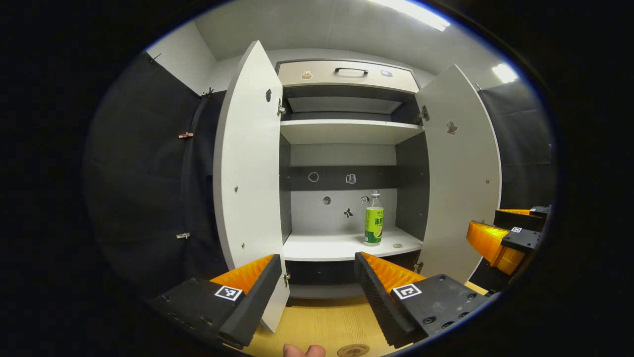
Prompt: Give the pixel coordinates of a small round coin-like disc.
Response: (396,245)

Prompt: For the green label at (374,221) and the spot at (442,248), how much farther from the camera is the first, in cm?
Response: 18.1 centimetres

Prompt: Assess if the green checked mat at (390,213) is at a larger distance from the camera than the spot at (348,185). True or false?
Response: no green checked mat visible

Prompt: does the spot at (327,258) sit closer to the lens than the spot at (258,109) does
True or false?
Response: false

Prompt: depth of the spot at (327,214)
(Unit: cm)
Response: 69.0 centimetres

